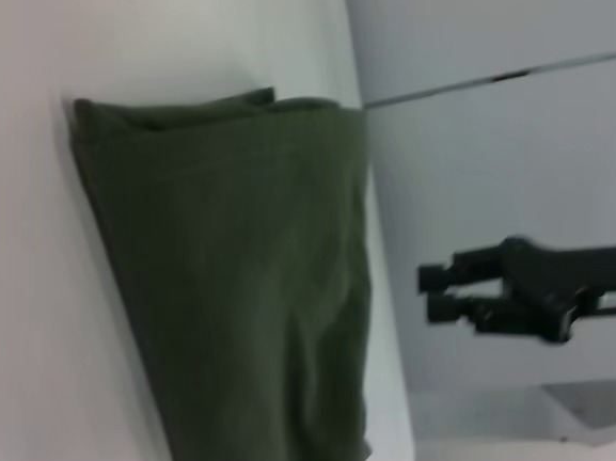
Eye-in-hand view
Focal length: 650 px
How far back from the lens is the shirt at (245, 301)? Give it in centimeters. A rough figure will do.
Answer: 27
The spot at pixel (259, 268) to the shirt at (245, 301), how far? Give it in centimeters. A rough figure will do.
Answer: 2
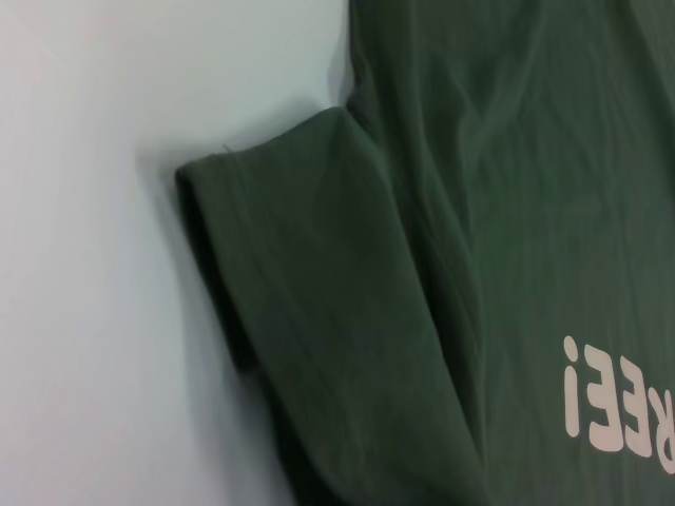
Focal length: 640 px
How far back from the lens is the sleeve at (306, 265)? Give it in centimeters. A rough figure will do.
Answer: 20
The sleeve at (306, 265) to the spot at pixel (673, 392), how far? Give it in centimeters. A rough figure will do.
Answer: 32
